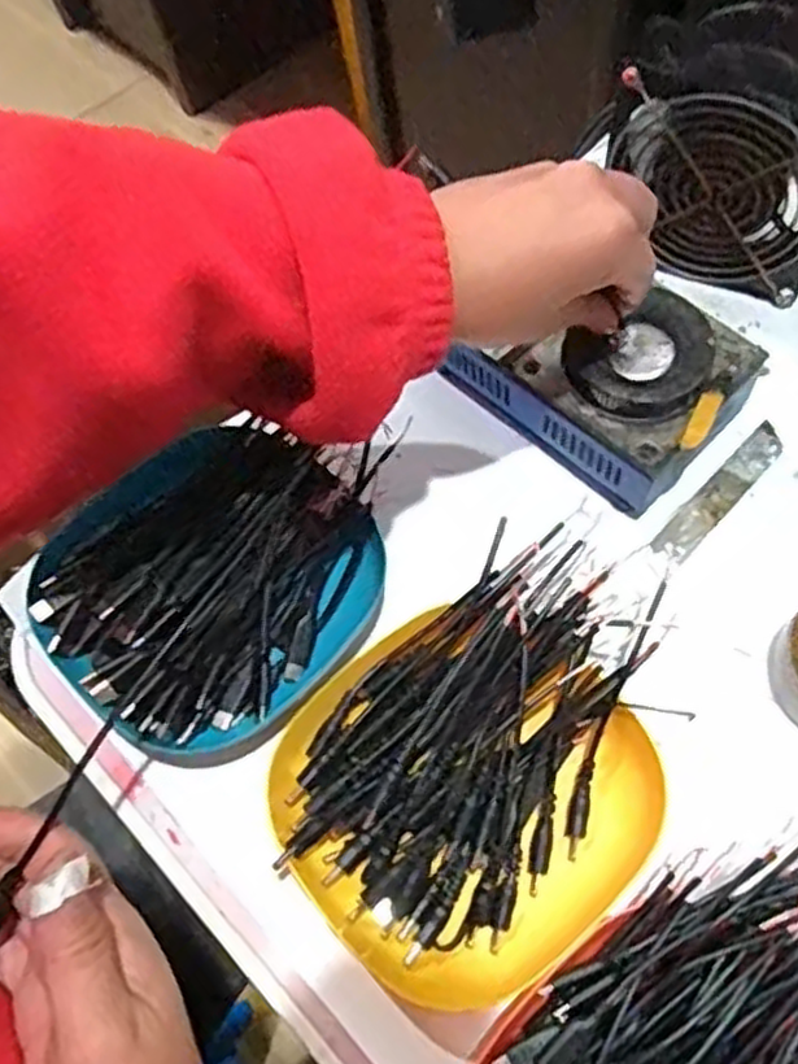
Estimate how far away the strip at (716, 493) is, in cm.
44.6
